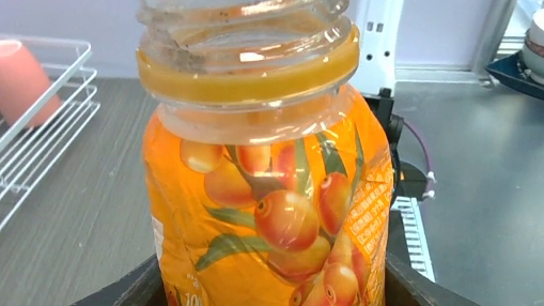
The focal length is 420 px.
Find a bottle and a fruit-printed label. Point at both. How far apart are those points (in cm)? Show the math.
Bottle: at (269, 167), depth ≈ 7.8 cm
Fruit-printed label: at (272, 231), depth ≈ 8.1 cm
Offset in the image plane ≈ 1.2 cm
Depth offset = 8.1 − 7.8 = 0.3 cm
Total distance = √(offset in the image plane² + depth offset²) = √(1.2² + 0.3²) = 1.2 cm
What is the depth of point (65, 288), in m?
0.464
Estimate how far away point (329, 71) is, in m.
0.080
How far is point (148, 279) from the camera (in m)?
0.111
